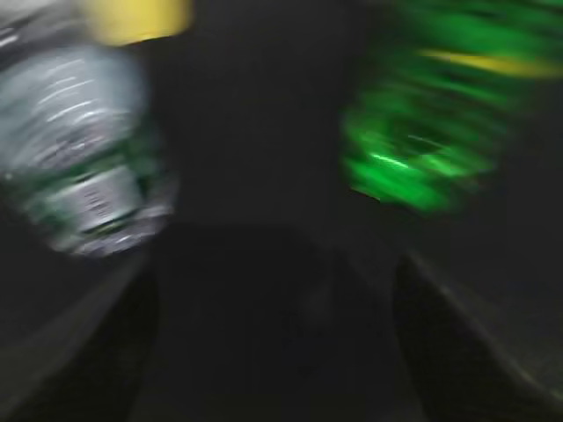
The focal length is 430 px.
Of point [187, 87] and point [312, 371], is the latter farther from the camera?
no
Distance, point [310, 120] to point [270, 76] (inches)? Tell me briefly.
About 1.4 inches apart.
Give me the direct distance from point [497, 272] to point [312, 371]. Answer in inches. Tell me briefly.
roughly 3.3 inches
